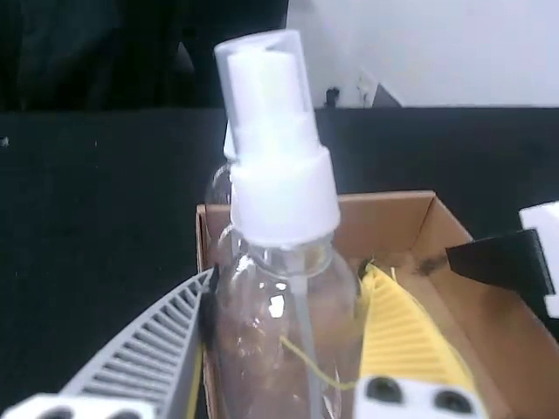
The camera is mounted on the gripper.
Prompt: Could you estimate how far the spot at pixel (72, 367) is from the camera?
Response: About 0.210 meters.

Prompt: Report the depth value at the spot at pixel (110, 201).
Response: The spot at pixel (110, 201) sits about 0.312 meters away.

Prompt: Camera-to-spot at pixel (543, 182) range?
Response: It's 0.378 meters away.

